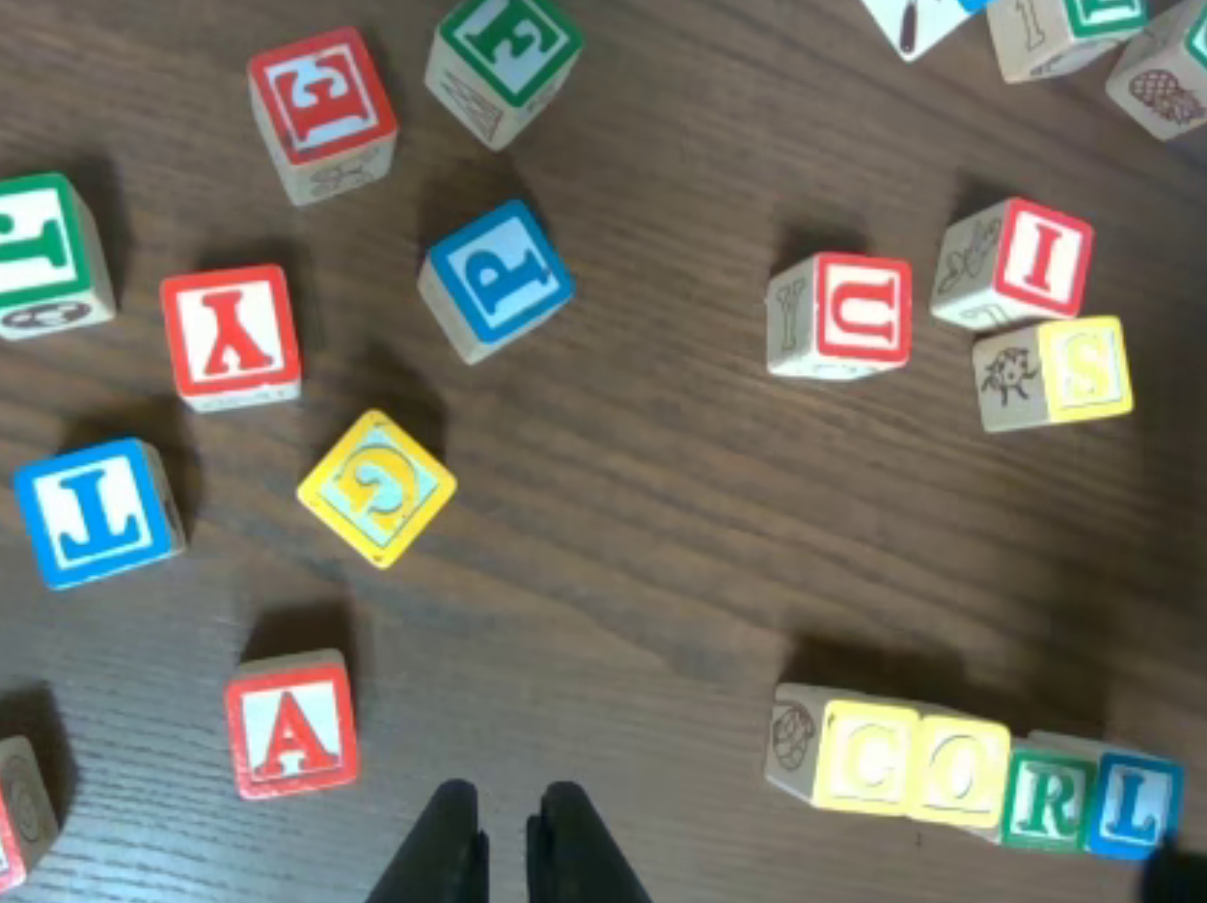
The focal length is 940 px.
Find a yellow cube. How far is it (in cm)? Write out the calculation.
Location: (374, 490)
Edges: (332, 448), (423, 529)
Size in pixels = √((423 - 332)² + (529 - 448)²) = 122 px
True size ≈ 3.0 cm
Distance = focal length × true size / size in pixels = 940 × 3.0 / 122 = 23.1 cm
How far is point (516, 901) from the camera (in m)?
0.27
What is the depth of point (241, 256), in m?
0.26
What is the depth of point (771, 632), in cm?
29.0
